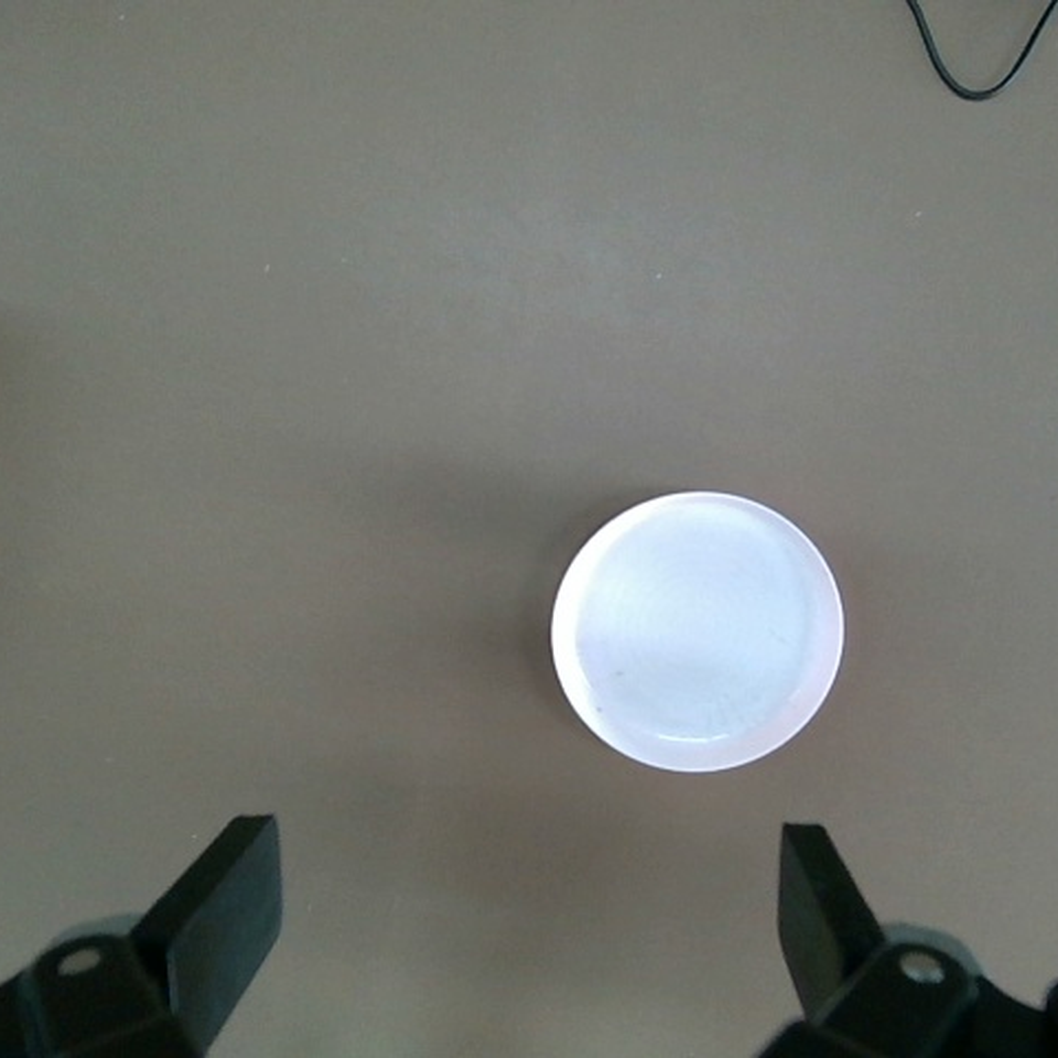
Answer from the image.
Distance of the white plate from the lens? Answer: About 55.3 cm.
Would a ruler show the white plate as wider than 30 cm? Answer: No.
